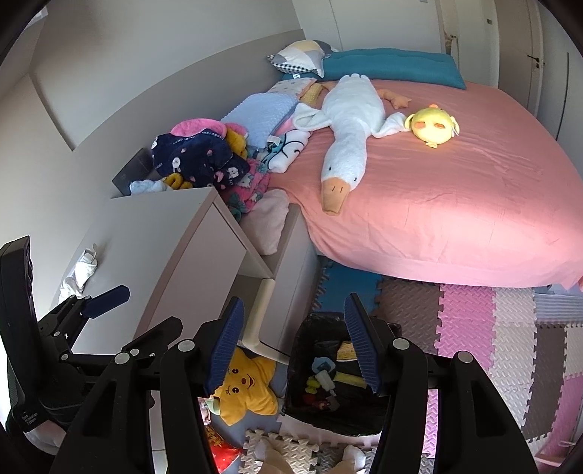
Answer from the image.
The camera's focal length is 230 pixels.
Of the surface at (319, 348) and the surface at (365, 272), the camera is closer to the surface at (319, 348).
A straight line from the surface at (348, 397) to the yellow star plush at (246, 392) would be 0.38m long.
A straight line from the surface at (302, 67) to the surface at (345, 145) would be 1.13m long.
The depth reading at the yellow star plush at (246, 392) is 0.72m.
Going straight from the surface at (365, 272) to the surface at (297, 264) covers 0.39m.
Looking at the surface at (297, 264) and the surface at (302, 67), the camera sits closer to the surface at (297, 264).
